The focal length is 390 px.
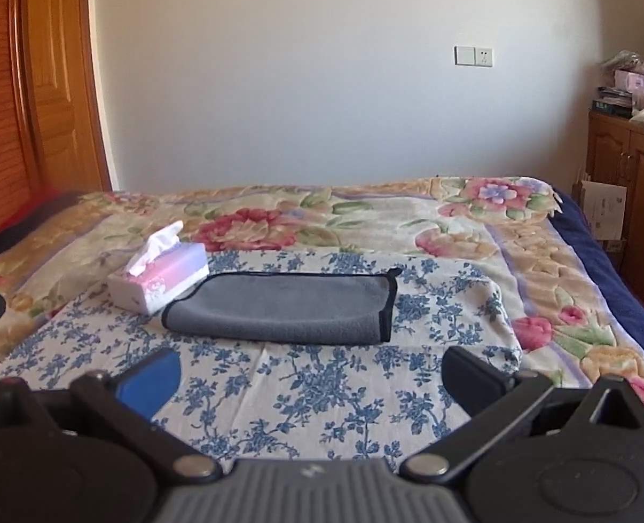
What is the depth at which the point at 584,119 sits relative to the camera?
145.1 cm

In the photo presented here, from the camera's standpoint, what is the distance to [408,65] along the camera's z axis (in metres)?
1.537

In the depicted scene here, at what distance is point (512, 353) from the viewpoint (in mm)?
402

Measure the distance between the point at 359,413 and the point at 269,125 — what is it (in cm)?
163.3

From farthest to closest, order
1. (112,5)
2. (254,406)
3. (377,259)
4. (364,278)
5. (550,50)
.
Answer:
(112,5)
(550,50)
(377,259)
(364,278)
(254,406)

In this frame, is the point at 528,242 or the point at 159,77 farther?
the point at 159,77

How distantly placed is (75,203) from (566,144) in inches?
77.96

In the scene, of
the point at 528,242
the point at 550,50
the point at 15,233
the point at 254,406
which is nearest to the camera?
the point at 254,406

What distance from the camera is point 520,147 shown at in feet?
5.209

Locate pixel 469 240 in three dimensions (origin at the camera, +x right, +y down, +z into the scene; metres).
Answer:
(0.292, -0.040, 0.745)

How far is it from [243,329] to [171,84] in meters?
1.724

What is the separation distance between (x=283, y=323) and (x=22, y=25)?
3.860ft

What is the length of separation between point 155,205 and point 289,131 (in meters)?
0.870

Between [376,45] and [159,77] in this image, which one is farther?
[159,77]

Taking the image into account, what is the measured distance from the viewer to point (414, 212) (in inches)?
35.45

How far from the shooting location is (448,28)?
4.679 ft

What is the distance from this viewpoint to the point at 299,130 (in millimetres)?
1753

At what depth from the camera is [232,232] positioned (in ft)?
2.919

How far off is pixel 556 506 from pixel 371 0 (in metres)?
1.821

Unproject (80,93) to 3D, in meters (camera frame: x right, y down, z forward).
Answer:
(-1.257, -0.878, 1.654)

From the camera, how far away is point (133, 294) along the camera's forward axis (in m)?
0.530

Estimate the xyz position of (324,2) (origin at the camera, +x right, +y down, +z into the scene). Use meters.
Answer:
(0.019, -1.133, 1.469)
